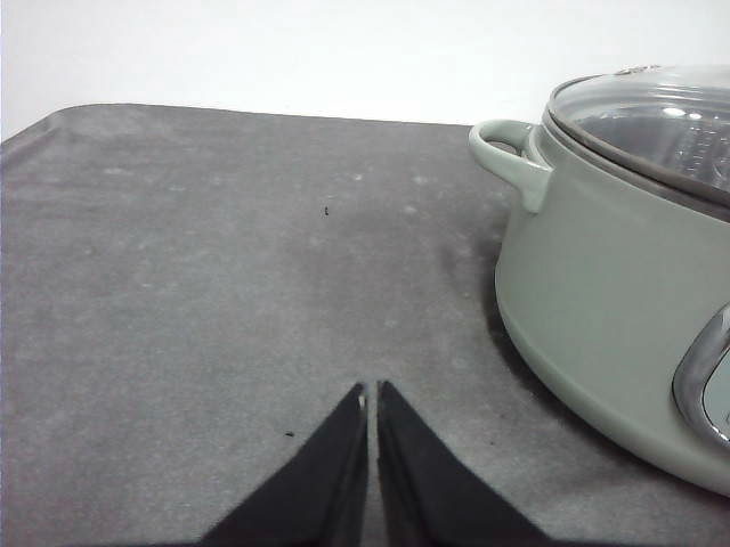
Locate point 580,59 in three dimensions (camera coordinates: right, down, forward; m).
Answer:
(0.264, -0.281, 0.687)

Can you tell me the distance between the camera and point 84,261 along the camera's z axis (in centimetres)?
37.5

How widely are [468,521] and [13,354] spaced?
30.7 cm

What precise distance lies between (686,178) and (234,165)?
0.452 m

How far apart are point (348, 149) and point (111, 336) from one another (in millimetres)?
378

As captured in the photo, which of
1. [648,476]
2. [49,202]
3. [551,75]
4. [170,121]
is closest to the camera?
[648,476]

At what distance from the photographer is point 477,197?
20.52 inches

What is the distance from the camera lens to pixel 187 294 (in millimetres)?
350

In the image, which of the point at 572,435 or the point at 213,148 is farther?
the point at 213,148

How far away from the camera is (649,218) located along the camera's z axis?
20.1 centimetres

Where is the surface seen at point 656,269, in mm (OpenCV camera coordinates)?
(108, -1, 203)

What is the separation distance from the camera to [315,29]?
2.147 feet

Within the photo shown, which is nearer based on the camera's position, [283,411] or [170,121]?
[283,411]

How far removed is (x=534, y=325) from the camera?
0.269 metres

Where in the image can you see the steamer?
(616, 296)

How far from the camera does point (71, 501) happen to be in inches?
8.70

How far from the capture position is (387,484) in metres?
0.105

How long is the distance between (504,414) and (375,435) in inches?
4.68
